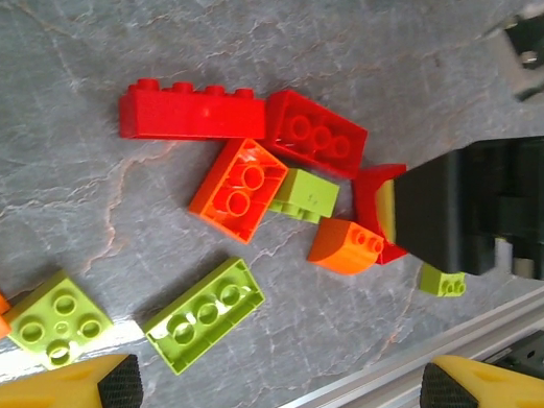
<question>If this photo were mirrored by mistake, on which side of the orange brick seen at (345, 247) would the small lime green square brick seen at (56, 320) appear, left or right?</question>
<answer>right</answer>
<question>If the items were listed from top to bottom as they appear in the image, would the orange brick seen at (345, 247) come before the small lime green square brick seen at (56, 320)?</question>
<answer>yes</answer>
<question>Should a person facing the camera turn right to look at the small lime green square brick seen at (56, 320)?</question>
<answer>yes</answer>
